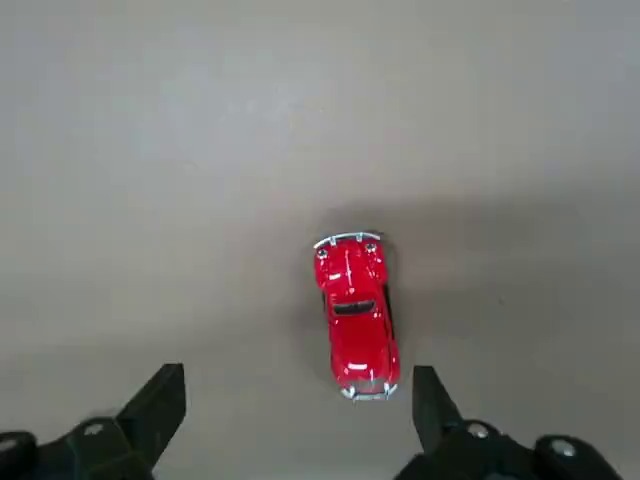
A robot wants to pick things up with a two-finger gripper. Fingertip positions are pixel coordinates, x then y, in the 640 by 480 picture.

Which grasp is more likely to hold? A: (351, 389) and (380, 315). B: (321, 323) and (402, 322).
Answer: B

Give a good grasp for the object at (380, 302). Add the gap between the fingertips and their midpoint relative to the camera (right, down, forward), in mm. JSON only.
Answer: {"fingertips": [[315, 329], [407, 317]], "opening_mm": 63, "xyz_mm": [26, 53, 263]}

